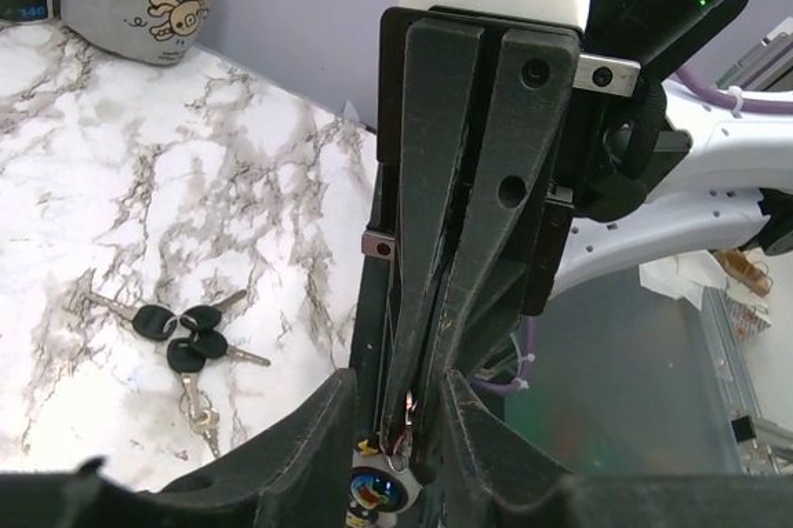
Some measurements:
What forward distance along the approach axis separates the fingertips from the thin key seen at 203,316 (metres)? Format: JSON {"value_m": 0.180}
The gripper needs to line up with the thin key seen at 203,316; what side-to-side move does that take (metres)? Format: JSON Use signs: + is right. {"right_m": -0.158}
